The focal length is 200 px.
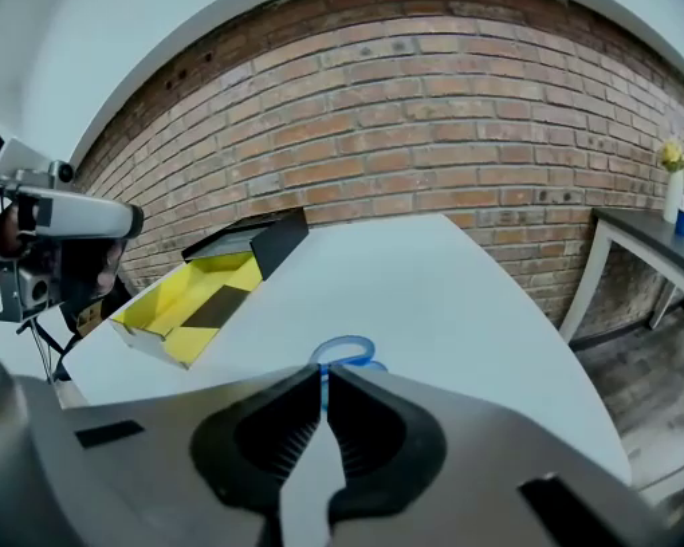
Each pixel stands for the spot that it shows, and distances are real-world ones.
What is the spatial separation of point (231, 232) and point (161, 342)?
14.15 inches

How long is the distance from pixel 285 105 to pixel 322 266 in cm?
45.0

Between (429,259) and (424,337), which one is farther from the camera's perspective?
(429,259)

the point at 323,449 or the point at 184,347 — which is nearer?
the point at 323,449

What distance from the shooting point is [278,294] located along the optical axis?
11.90 inches

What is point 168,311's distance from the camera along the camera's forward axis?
301 millimetres

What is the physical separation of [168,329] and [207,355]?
0.13 metres

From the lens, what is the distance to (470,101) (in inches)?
14.13

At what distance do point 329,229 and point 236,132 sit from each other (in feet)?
1.33

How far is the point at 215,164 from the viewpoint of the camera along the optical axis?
1.726 ft

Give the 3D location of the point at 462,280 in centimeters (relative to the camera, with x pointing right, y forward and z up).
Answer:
(16.0, 25.2, -1.1)

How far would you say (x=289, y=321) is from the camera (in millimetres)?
245

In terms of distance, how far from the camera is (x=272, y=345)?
213 millimetres

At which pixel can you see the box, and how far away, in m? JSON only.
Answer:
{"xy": [187, 291], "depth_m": 0.354}

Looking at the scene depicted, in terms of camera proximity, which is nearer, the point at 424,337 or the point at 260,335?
the point at 424,337

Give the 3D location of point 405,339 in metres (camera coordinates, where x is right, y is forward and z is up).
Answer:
(0.063, 0.193, -0.065)

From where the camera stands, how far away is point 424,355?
172 mm

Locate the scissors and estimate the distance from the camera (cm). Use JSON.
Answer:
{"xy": [346, 351], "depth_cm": 19.2}

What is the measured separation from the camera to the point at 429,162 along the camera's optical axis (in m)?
0.46
